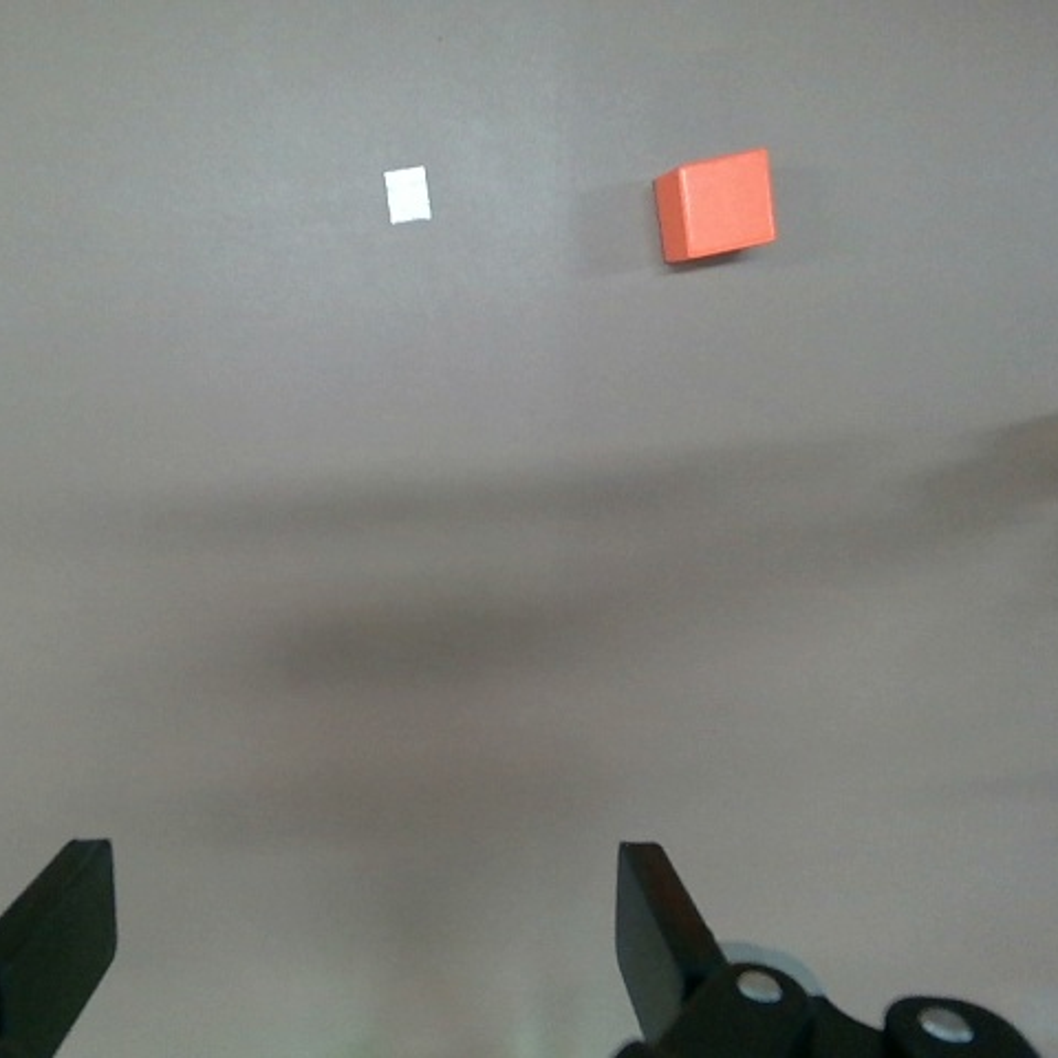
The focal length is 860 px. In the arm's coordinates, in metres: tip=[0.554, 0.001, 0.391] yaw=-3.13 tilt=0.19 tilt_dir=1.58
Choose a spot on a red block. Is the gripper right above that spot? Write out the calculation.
Red block: pixel (715, 199)
Spot straight below the gripper: (404, 468)
Offset right in the picture ~ 0.175 m
Offset up in the picture ~ 0.153 m
Picture right, in the arm's axes = (cos(yaw), sin(yaw)) = (cos(-3.13), sin(-3.13)) = (-1.000, -0.012)
Picture up, in the arm's axes = (-sin(yaw), cos(yaw)) = (0.012, -1.000)
Move = offset right * picture right + offset up * picture up = 0.175 * (-1.000, -0.012) + 0.153 * (0.012, -1.000) = (-0.173, -0.155) m
Target = tip + move = (0.554, 0.001) + (-0.173, -0.155) = (0.381, -0.154) m
Distance to move = sqrt((-0.173)**2 + (-0.155)**2) = 0.232 m
Lined up (within 0.02 m)? 0.232 >= 0.02, so no
